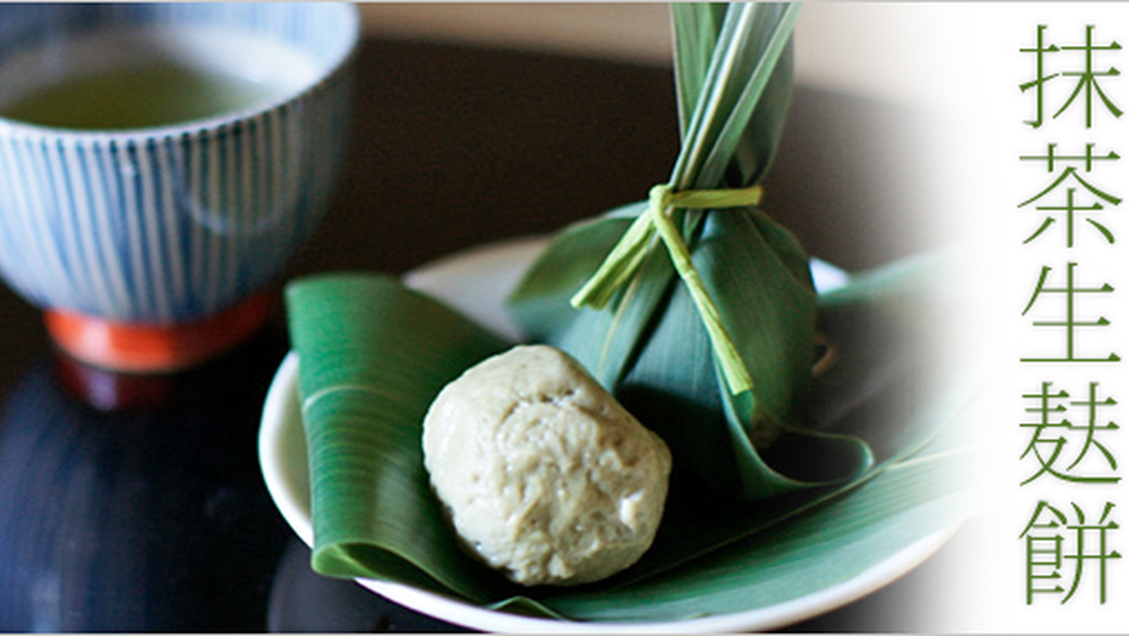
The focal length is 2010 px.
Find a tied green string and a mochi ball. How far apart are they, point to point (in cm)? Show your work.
Tied green string: at (681, 259), depth ≈ 33.9 cm
Mochi ball: at (545, 469), depth ≈ 32.3 cm
Gap in the image plane ≈ 4.1 cm
Depth gap = 33.9 - 32.3 = 1.6 cm
Distance = sqrt(gap in the image plane^2 + depth gap^2) = sqrt(4.1^2 + 1.6^2) = 4.4 cm
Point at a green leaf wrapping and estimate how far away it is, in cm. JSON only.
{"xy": [697, 536], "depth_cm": 34.9}
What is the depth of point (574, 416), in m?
0.326
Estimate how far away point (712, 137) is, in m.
0.342
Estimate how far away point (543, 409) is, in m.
0.327
